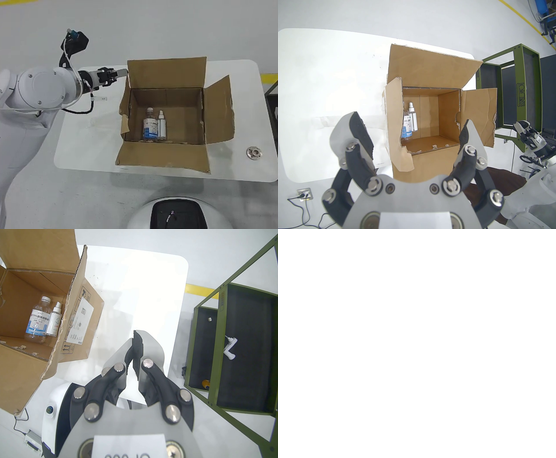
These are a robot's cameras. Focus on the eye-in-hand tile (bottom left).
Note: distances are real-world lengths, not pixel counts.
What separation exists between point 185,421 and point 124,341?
358mm

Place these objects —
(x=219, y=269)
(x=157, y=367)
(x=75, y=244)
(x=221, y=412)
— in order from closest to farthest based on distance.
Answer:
1. (x=157, y=367)
2. (x=75, y=244)
3. (x=221, y=412)
4. (x=219, y=269)

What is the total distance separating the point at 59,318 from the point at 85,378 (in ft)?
0.856

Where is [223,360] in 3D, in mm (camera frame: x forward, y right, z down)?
(562, 447, 90)

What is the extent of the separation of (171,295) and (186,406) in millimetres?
416

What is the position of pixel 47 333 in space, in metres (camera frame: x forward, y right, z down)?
(0.378, -0.348, -0.037)

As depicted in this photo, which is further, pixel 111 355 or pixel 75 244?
pixel 111 355

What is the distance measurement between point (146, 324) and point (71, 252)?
0.293 metres

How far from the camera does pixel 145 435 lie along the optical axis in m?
0.051

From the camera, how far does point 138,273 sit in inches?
16.43

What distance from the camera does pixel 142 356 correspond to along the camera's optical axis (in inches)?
3.74

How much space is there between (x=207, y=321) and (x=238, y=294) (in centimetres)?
33.4

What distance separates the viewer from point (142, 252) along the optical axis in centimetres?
42.2

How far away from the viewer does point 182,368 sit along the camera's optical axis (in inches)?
37.39

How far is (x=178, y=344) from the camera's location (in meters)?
1.012

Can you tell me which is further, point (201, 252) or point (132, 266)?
point (201, 252)

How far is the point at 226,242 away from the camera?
1046 millimetres

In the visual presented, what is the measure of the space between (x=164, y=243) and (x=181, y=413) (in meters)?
1.522

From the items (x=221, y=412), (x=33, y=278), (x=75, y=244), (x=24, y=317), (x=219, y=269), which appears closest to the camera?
(x=75, y=244)

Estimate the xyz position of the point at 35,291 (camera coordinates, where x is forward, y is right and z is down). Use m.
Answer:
(0.396, -0.432, -0.218)

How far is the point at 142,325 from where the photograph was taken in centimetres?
40.4

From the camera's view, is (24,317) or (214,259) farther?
(214,259)

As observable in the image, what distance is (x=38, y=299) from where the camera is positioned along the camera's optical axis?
42.0cm
